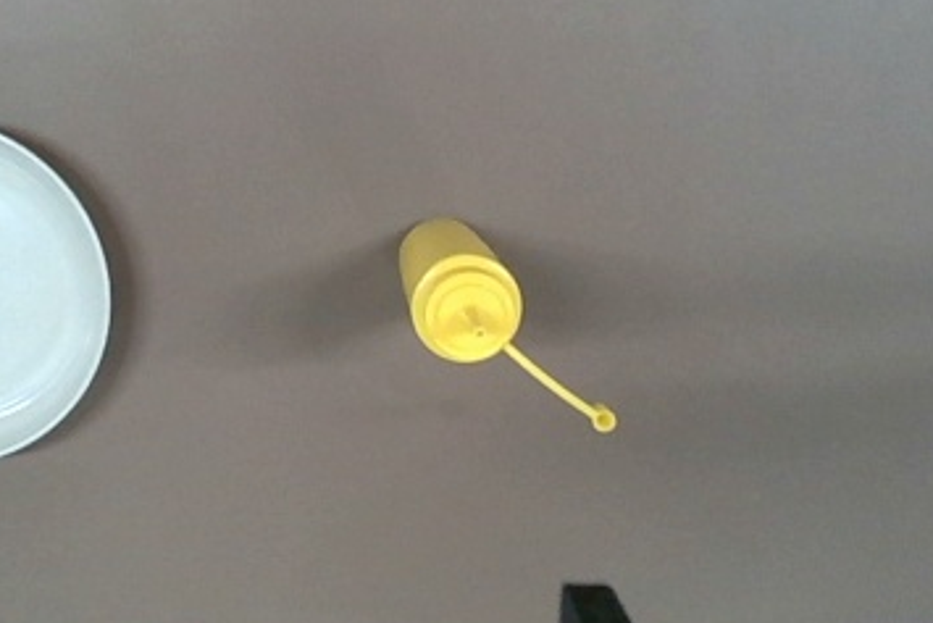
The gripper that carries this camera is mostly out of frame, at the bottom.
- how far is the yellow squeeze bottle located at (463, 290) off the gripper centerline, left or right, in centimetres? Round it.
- I'd say 7 centimetres to the right.
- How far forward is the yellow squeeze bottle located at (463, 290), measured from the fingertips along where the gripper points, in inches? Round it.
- Approximately 11 inches.
